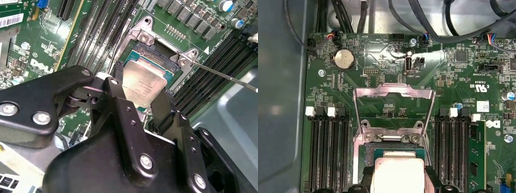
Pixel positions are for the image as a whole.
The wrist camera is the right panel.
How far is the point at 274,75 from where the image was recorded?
0.452 feet

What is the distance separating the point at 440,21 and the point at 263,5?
170 mm

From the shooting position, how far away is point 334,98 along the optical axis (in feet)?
0.606

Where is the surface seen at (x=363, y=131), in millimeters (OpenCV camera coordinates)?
(-23, 35, 178)

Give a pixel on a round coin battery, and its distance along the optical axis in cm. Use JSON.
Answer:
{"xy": [343, 59], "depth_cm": 18.3}

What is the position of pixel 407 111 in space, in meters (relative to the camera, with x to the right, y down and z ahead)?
(0.022, 0.015, 0.184)

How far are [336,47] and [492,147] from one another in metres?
0.191

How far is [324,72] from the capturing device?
186mm

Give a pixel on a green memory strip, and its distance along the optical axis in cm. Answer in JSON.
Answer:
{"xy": [477, 156], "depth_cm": 15.8}

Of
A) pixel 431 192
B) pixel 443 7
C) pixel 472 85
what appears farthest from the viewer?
pixel 443 7

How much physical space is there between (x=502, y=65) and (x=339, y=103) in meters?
0.176

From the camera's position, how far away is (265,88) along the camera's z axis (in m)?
0.128

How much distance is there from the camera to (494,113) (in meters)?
0.183

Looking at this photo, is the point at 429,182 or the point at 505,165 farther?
the point at 505,165

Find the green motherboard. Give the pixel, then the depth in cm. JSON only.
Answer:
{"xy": [457, 93], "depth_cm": 18.5}

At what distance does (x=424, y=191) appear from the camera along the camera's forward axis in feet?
0.484

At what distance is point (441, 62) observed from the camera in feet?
0.618

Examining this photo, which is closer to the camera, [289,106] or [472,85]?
[289,106]

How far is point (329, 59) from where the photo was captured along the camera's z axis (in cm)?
18.4

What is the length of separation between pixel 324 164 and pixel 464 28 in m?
0.213
